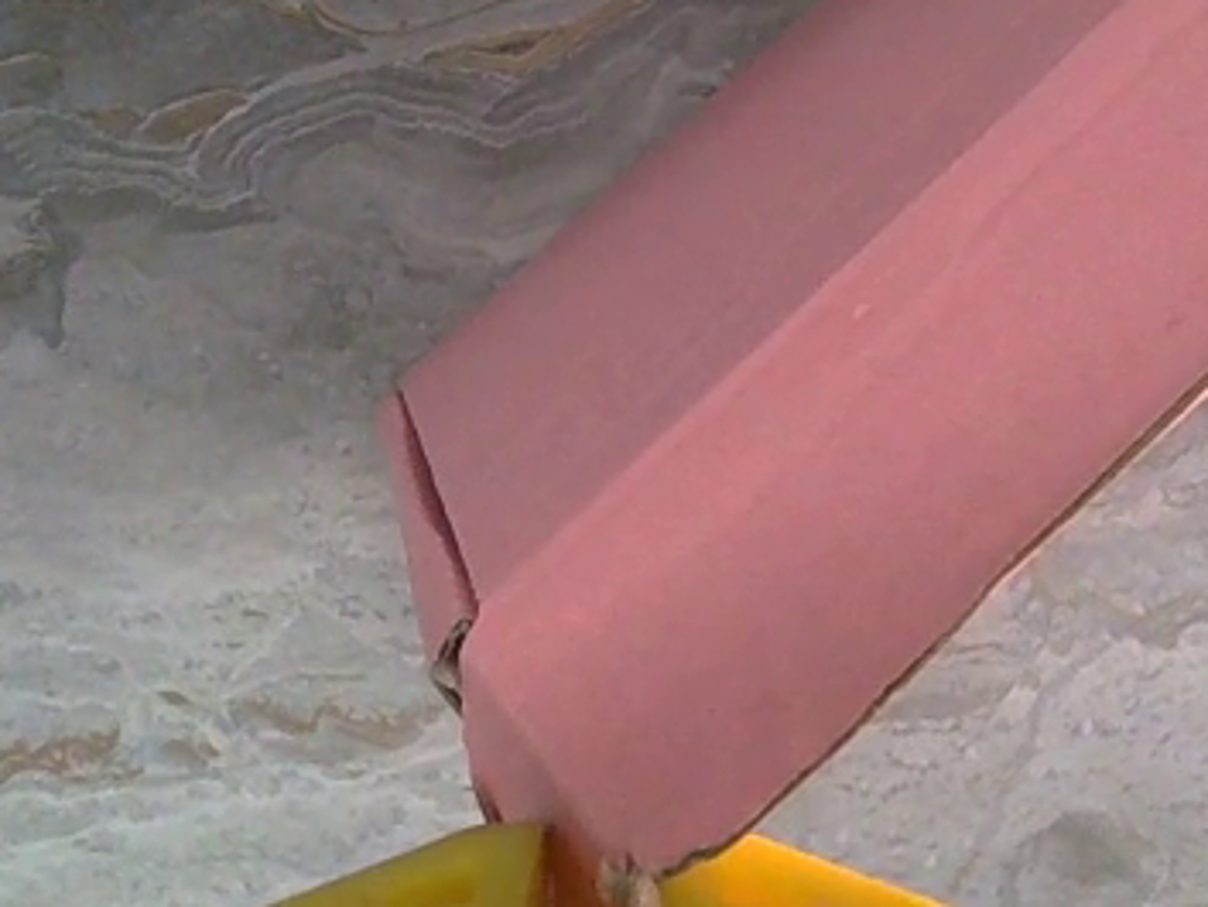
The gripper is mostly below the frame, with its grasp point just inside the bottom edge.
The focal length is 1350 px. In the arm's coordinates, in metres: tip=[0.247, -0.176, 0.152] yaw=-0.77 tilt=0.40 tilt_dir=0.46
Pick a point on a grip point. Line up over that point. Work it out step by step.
Grip point: at (600, 884)
Spot straight below the gripper: (590, 894)
Offset right in the image ~ 0.000 m
Offset up in the image ~ 0.003 m
Image right, in the arm's axes = (cos(yaw), sin(yaw)) = (cos(-0.77), sin(-0.77)) = (0.718, -0.696)
Image up, in the arm's axes = (-sin(yaw), cos(yaw)) = (0.696, 0.718)
Move = offset right * image right + offset up * image up = 0.000 * (0.718, -0.696) + 0.003 * (0.696, 0.718) = (0.002, 0.002) m
New position = tip + move = (0.247, -0.176) + (0.002, 0.002) = (0.249, -0.174) m
Distance to move = sqrt(0.002**2 + 0.002**2) = 0.003 m
Lined up before the move (within 0.02 m)? 0.003 < 0.02, so yes
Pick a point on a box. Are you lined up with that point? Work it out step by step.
Box: at (1000, 251)
Spot straight below the gripper: (590, 894)
Offset right in the image ~ 0.030 m
Offset up in the image ~ 0.044 m
Image right, in the arm's axes = (cos(yaw), sin(yaw)) = (cos(-0.77), sin(-0.77)) = (0.718, -0.696)
Image up, in the arm's axes = (-sin(yaw), cos(yaw)) = (0.696, 0.718)
Move = offset right * image right + offset up * image up = 0.030 * (0.718, -0.696) + 0.044 * (0.696, 0.718) = (0.052, 0.011) m
New position = tip + move = (0.247, -0.176) + (0.052, 0.011) = (0.299, -0.165) m
Distance to move = sqrt(0.052**2 + 0.011**2) = 0.053 m
Lined up (within 0.02 m)? 0.053 >= 0.02, so no
